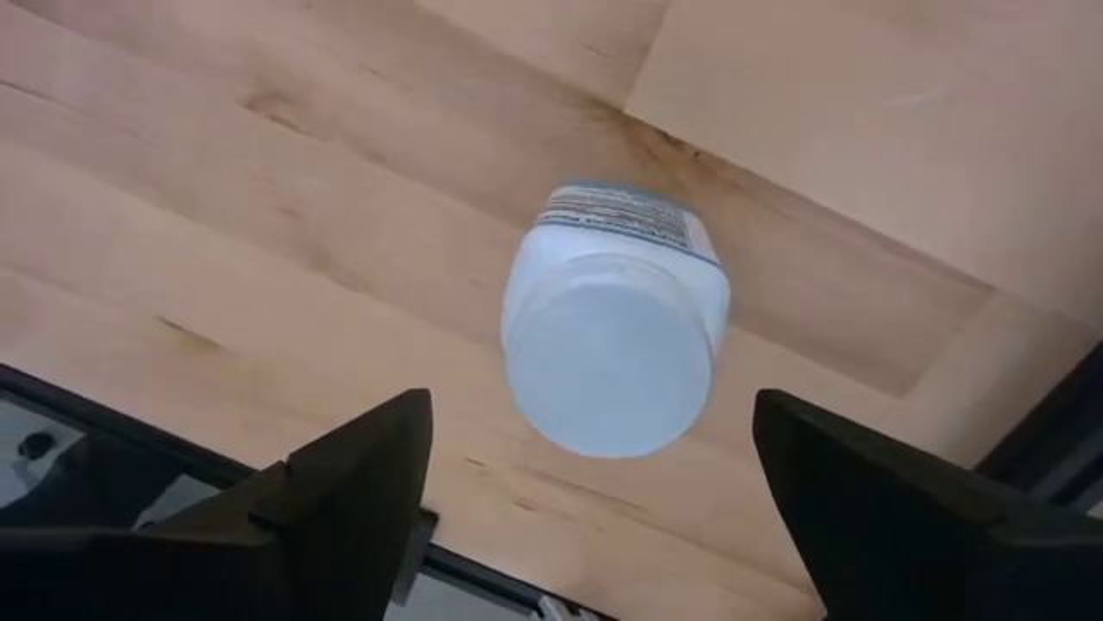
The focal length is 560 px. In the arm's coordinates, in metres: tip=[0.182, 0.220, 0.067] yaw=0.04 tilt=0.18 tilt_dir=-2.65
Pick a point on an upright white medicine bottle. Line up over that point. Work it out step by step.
Upright white medicine bottle: pixel (610, 338)
Going straight down, the gripper lands at: (600, 410)
Offset right in the image ≈ 0.002 m
Offset up in the image ≈ 0.020 m
Image right, in the arm's axes = (cos(yaw), sin(yaw)) = (cos(0.04), sin(0.04)) = (0.999, 0.040)
Image up, in the arm's axes = (-sin(yaw), cos(yaw)) = (-0.040, 0.999)
Move = offset right × image right + offset up × image up = 0.002 × (0.999, 0.040) + 0.020 × (-0.040, 0.999) = (0.001, 0.020) m
Goal = tip + move = (0.182, 0.220) + (0.001, 0.020) = (0.183, 0.240) m
Length of the move = √(0.001² + 0.020²) = 0.02002 m
Lined up before the move (within 0.02 m)? 0.02002 ≥ 0.02, so no
